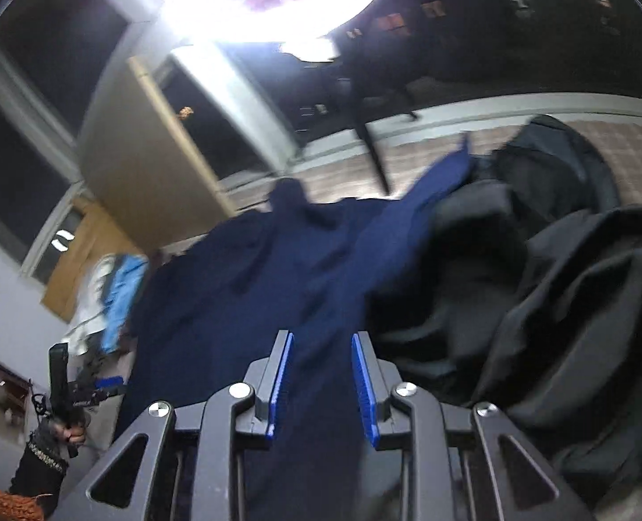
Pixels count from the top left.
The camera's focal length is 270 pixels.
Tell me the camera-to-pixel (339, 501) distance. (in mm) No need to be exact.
Approximately 152 mm.
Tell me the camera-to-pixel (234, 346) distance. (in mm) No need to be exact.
Approximately 315 mm.
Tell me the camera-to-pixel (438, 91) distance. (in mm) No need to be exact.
Approximately 330 mm.
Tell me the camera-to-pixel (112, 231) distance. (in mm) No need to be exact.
Approximately 730 mm.
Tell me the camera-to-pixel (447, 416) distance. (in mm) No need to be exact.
Approximately 62 mm.
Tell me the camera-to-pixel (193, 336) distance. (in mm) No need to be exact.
Approximately 365 mm.
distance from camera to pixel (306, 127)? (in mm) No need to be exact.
Approximately 464 mm.
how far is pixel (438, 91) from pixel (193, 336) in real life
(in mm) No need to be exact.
Approximately 524 mm.
